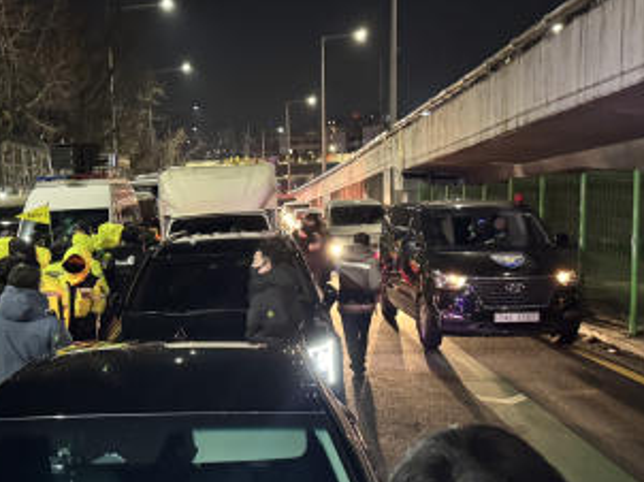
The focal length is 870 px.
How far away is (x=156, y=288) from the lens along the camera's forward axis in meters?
7.91

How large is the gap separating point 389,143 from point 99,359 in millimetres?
31863

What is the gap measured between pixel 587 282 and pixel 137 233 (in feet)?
26.2

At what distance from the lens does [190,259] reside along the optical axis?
8.20 metres

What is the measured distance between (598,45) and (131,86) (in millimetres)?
43599

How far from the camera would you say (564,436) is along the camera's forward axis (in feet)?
25.9

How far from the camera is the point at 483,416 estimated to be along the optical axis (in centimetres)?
852

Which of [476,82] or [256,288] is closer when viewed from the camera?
[256,288]

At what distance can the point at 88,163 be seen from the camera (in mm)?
34889

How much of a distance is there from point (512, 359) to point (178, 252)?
532 centimetres

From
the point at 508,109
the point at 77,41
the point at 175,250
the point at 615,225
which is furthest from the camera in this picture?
the point at 77,41

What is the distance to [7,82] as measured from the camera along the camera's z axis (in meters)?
29.6

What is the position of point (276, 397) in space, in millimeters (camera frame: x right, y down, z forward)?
(-170, 574, 3187)

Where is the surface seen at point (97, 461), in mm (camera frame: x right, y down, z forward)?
(-815, 803, 3064)

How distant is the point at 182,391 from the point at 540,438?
5236mm

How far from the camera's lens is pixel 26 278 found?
18.6ft

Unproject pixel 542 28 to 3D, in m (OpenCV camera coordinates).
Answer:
(4.06, -3.96, 17.49)

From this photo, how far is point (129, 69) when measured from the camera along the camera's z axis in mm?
52927

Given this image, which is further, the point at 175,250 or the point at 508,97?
the point at 508,97

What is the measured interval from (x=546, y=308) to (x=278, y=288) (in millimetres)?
6162

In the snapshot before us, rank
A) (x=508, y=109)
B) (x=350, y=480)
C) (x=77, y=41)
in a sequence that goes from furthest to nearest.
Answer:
(x=77, y=41), (x=508, y=109), (x=350, y=480)

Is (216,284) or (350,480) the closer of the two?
(350,480)

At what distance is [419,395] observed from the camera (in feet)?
30.7
